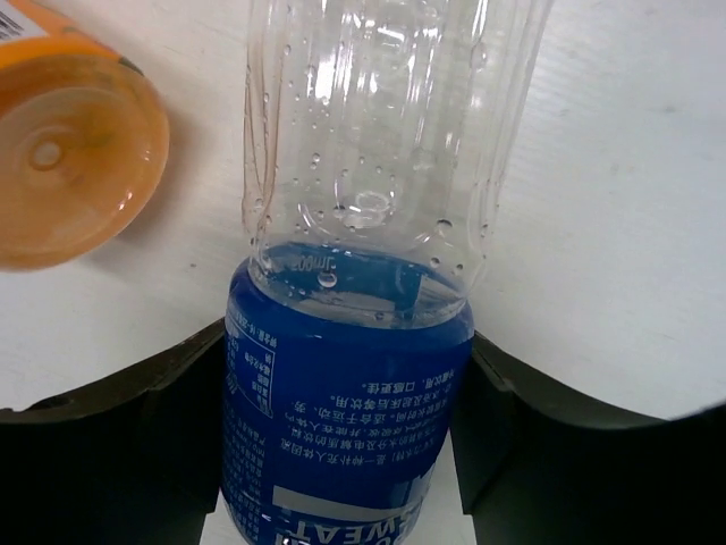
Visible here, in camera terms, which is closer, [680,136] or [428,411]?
[428,411]

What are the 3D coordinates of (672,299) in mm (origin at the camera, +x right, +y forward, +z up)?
(111, 158, -7)

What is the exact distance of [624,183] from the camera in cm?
15.0

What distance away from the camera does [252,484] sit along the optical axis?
4.15 inches

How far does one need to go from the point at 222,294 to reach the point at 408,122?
0.304 feet

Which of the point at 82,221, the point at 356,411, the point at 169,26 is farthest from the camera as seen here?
the point at 169,26

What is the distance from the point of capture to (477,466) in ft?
0.335

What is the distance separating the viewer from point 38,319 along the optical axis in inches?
7.02

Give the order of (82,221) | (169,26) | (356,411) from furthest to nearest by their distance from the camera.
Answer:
(169,26) > (82,221) > (356,411)

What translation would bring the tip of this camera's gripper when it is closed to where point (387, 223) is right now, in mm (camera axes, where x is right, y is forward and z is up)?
(15, 7, 36)

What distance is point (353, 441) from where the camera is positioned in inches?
3.78

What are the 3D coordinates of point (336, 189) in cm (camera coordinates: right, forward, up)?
(-0.9, 15.4, 3.1)

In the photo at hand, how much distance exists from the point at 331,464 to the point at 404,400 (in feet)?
0.071

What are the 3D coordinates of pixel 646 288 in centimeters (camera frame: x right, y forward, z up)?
(10.2, 15.8, -0.3)

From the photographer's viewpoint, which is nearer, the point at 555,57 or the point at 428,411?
the point at 428,411

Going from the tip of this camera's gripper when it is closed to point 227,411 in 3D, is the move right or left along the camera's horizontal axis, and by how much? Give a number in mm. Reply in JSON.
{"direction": "left", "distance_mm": 28}

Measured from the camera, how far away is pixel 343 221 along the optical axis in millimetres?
157

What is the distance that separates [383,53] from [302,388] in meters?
0.110

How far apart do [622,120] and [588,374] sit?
91 mm

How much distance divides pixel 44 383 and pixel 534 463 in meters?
0.200

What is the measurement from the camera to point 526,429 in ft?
0.238

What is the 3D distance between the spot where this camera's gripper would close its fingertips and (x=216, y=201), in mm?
66

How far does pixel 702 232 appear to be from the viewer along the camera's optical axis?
152 millimetres

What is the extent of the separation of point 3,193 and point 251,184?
0.072 meters

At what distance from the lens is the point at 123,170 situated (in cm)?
12.8

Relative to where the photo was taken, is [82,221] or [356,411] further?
[82,221]

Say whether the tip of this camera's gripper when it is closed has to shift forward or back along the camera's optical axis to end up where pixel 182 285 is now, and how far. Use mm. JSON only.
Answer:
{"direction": "forward", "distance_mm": 21}
